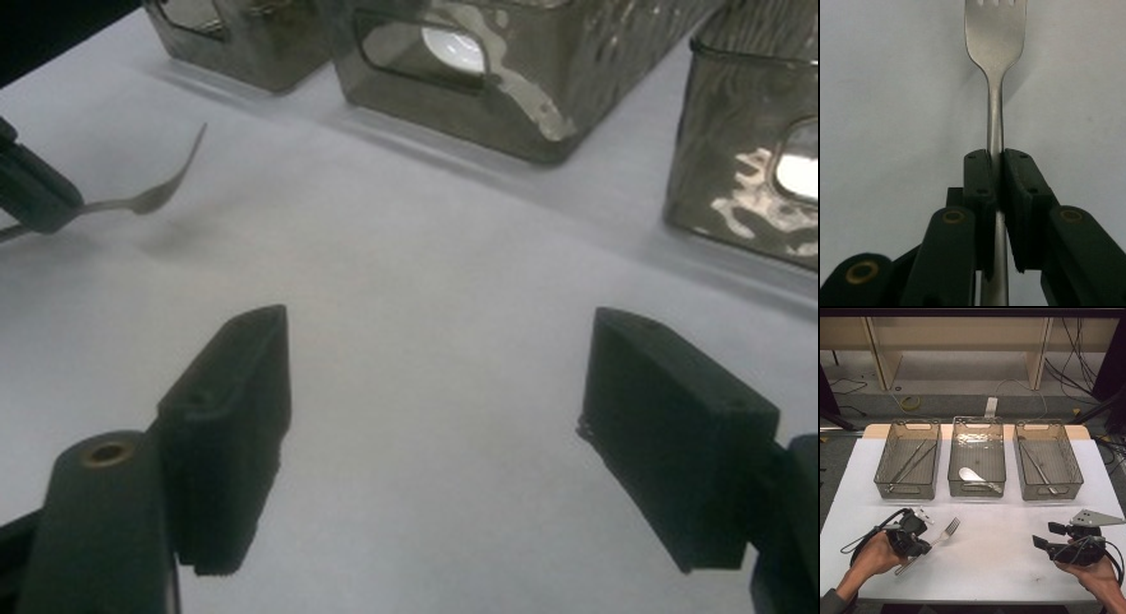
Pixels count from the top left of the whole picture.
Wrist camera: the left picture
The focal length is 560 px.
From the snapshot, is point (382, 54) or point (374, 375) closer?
point (374, 375)

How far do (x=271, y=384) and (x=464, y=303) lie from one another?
15.2 cm

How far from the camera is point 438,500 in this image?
0.180 meters

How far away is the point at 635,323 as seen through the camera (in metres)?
0.095

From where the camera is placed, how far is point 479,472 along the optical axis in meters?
0.184

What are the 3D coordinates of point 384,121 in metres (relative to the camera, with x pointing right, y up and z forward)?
(-0.014, 0.107, 0.321)

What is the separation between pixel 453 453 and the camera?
0.622 feet

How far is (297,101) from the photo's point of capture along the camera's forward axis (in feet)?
1.169

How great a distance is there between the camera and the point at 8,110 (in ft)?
1.419

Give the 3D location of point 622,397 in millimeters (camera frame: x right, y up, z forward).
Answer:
(35, -15, 92)

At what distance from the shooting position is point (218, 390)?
68 mm

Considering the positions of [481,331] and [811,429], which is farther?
[481,331]

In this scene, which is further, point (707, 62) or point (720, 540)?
point (707, 62)

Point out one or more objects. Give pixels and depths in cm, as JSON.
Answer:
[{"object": "fork", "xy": [149, 201], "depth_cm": 29.9}]

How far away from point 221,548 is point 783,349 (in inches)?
7.67

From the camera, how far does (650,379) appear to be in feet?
0.274

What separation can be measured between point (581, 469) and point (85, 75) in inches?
19.04

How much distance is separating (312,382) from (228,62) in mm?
268
